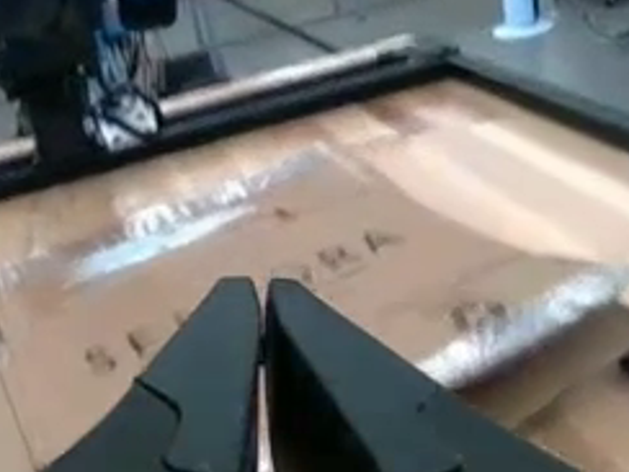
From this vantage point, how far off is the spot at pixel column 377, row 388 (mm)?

About 77 mm from the camera.

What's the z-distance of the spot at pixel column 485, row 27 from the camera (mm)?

Roughly 3784 mm.

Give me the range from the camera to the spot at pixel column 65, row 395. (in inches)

Close to 15.2 in.

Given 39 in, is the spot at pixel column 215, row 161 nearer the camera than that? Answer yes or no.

Yes.

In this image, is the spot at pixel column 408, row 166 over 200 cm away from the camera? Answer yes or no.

No.

